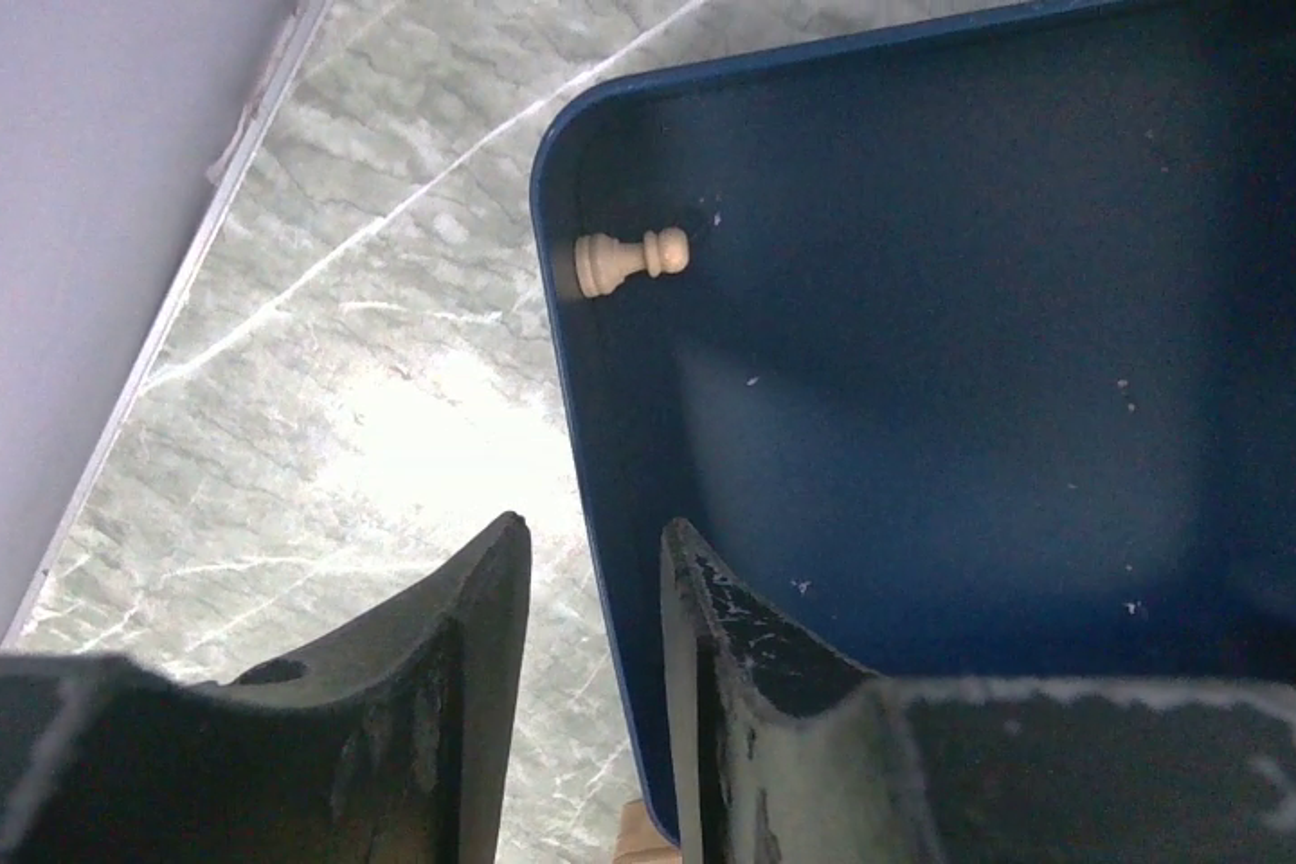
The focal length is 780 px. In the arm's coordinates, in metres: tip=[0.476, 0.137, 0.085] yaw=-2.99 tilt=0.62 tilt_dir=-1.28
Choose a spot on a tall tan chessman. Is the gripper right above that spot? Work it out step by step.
Tall tan chessman: pixel (609, 260)
Where the gripper would land: (632, 430)
Error right in the picture ≈ -0.005 m
Error up in the picture ≈ 0.047 m
Picture right, in the arm's axes = (cos(yaw), sin(yaw)) = (cos(-2.99), sin(-2.99)) = (-0.989, -0.151)
Picture up, in the arm's axes = (-sin(yaw), cos(yaw)) = (0.151, -0.989)
Move = error right · picture right + error up · picture up = -0.005 · (-0.989, -0.151) + 0.047 · (0.151, -0.989) = (0.012, -0.046) m
Goal = tip + move = (0.476, 0.137) + (0.012, -0.046) = (0.488, 0.091) m
Distance to move = √(0.012² + (-0.046)²) = 0.048 m
Lined up (within 0.02 m)? 0.048 ≥ 0.02, so no
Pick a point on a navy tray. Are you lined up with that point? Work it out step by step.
Navy tray: pixel (996, 386)
Where the gripper would land: (632, 430)
Error right in the picture ≈ 0.096 m
Error up in the picture ≈ 0.016 m
Picture right, in the arm's axes = (cos(yaw), sin(yaw)) = (cos(-2.99), sin(-2.99)) = (-0.989, -0.151)
Picture up, in the arm's axes = (-sin(yaw), cos(yaw)) = (0.151, -0.989)
Move = error right · picture right + error up · picture up = 0.096 · (-0.989, -0.151) + 0.016 · (0.151, -0.989) = (-0.093, -0.030) m
Goal = tip + move = (0.476, 0.137) + (-0.093, -0.030) = (0.383, 0.107) m
Distance to move = √((-0.093)² + (-0.030)²) = 0.098 m
Lined up (within 0.02 m)? 0.098 ≥ 0.02, so no
